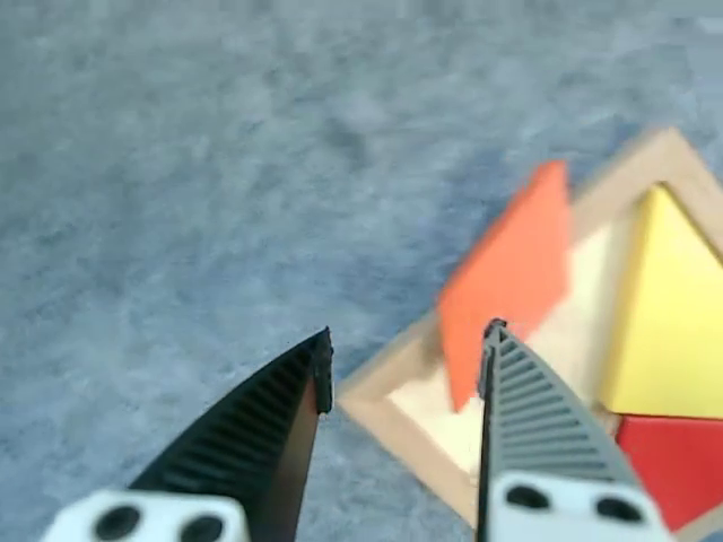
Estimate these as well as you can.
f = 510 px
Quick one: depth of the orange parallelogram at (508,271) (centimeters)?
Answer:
Estimated at 14.0 centimeters.
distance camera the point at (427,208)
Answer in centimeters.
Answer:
It's 14.6 centimeters away.
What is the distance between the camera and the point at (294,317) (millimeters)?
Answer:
Looks like 158 millimeters.
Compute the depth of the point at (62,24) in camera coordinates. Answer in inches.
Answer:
5.3 inches.
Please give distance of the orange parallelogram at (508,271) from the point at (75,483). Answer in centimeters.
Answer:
Roughly 16.6 centimeters.
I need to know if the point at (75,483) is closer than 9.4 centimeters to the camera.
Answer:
no
